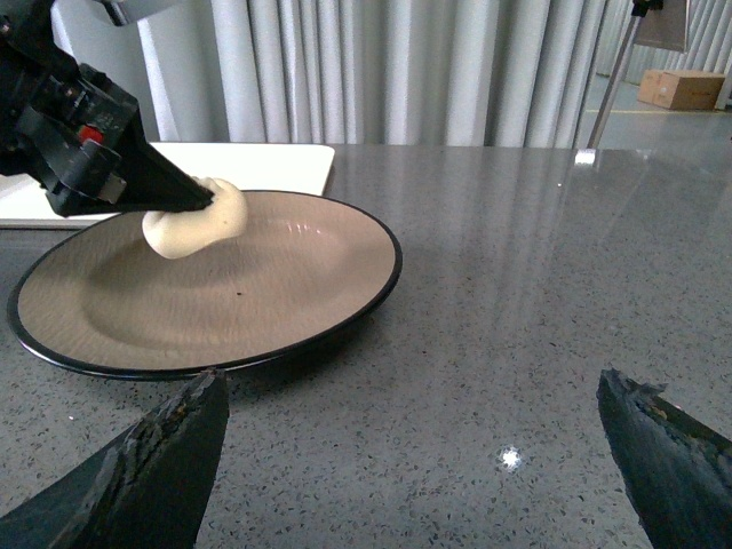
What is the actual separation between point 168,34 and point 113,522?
0.733 meters

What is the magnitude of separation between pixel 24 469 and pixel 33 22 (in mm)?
198

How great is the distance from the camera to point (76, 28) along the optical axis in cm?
63.7

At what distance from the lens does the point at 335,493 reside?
0.637 ft

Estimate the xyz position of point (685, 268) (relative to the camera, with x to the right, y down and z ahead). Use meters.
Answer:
(0.263, -0.010, 0.371)

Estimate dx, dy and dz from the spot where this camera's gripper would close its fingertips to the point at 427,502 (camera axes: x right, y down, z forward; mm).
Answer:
(18, 71, 90)

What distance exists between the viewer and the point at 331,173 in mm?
573

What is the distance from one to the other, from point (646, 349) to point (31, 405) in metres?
0.353

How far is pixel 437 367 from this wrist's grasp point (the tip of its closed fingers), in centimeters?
16.9

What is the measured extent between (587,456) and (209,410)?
0.624ft

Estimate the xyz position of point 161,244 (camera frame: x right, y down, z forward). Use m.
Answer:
(-0.127, -0.022, 0.281)

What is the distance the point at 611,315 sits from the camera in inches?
12.30

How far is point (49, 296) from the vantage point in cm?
24.7

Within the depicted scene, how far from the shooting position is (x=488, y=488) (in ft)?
0.644

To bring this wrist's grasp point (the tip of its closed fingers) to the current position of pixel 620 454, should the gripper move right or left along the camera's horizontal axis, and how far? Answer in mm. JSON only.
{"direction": "right", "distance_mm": 44}

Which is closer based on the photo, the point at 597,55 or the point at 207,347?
the point at 207,347

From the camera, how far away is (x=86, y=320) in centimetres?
23.9

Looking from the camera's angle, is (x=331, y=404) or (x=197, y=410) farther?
(x=331, y=404)

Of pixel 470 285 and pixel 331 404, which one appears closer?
pixel 331 404

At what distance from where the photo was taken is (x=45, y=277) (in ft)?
0.855

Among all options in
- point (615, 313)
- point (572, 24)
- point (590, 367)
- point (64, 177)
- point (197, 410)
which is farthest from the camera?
point (572, 24)

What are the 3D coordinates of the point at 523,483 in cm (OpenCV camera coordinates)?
(6.9, 8.9, 19.9)

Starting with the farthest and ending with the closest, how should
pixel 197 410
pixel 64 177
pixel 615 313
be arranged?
pixel 615 313 → pixel 64 177 → pixel 197 410

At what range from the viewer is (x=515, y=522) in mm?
183

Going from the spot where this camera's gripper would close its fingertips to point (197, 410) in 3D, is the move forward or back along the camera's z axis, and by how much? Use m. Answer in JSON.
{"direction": "back", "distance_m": 0.017}

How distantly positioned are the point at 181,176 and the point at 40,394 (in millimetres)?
141

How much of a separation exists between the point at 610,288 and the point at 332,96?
484 mm
